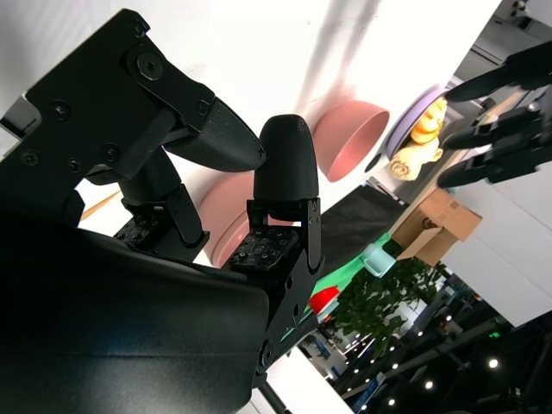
point column 151, row 20 vs point column 468, row 194, which is further away -> point column 468, row 194
For point column 482, row 197 and point column 231, row 344, whose distance to the camera is larger? -> point column 482, row 197
Could you estimate how far point column 116, row 87 is from the camera (centimetres)? -> 7.4 cm
